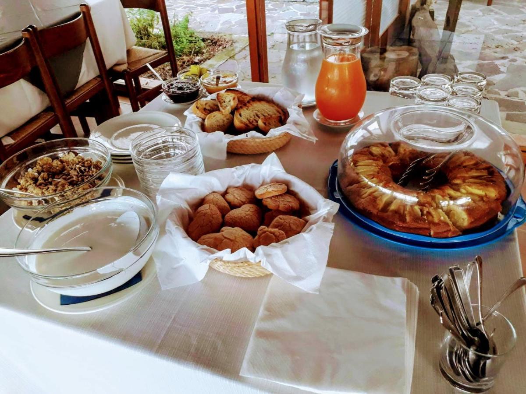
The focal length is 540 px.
width of the glass bowl of yogurt at 95,230 = 24 centimeters
estimated width of the glass pitcher of orange juice at 341,75 = 10 centimeters
the glass pitcher of water at 302,58 estimated length = 21 centimeters
the glass pitcher of orange juice at 341,75 estimated length = 23 centimeters
distance camera to the glass bowl of yogurt at 95,230 = 96 centimeters
